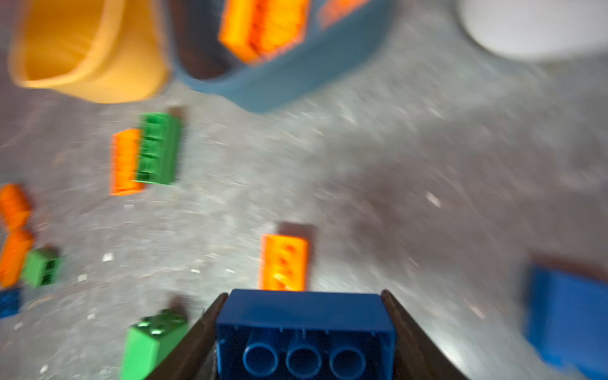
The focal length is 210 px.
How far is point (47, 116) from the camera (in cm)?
31.9
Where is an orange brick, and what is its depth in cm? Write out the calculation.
Pixel: (283, 264)
Edge pixels: (260, 261), (307, 264)
Size in pixels = sqrt((307 - 260)**2 + (264 - 261)**2) = 47 px
Physical size ~ 3.6 cm
Depth = focal length * physical size / size in pixels = 210 * 3.6 / 47 = 16.1 cm
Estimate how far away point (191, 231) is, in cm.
20.4
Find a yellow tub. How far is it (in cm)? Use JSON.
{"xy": [85, 46], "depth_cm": 27.1}
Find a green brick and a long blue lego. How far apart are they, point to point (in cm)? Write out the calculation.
Green brick: at (161, 125), depth ~ 20.9 cm
Long blue lego: at (290, 335), depth ~ 6.8 cm
Offset across the image ~ 16.5 cm
Depth offset = 20.9 - 6.8 = 14.1 cm
Total distance = sqrt(offset across the image**2 + depth offset**2) = sqrt(16.5**2 + 14.1**2) = 21.7 cm
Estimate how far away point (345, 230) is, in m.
0.156
